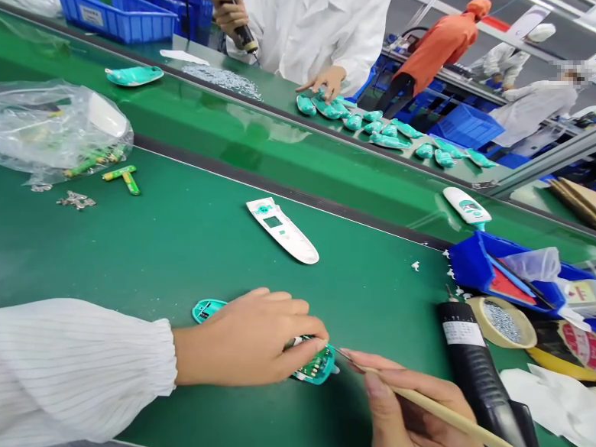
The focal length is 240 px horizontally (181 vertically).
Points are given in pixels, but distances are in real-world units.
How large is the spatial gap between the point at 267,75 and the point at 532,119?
11.522 ft

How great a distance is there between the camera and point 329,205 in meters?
0.396

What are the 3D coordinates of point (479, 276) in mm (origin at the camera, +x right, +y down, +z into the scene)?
(237, 95, 356)

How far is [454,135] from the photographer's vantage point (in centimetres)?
294.9

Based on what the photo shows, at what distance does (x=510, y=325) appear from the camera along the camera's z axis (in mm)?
365

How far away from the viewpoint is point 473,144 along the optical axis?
2.958m

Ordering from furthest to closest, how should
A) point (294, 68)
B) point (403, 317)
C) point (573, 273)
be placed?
point (294, 68)
point (573, 273)
point (403, 317)

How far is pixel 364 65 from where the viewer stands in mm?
832

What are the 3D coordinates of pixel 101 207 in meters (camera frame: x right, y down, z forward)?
(-0.217, -0.023, 0.237)

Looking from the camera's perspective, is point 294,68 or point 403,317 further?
point 294,68

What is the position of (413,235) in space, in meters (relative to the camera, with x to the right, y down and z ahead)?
(0.189, 0.027, 0.436)

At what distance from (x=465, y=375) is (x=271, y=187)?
1.225 feet

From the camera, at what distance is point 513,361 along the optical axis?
34.1 cm

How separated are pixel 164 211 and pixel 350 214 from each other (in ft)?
0.909

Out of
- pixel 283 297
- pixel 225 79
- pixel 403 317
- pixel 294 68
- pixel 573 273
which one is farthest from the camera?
pixel 294 68

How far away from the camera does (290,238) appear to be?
309 millimetres

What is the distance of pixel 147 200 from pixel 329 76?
673 millimetres

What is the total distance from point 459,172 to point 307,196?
692 millimetres

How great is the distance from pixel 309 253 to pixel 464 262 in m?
0.254

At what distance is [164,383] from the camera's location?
0.128 metres

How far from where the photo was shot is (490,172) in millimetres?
908

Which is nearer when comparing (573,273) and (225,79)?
(573,273)
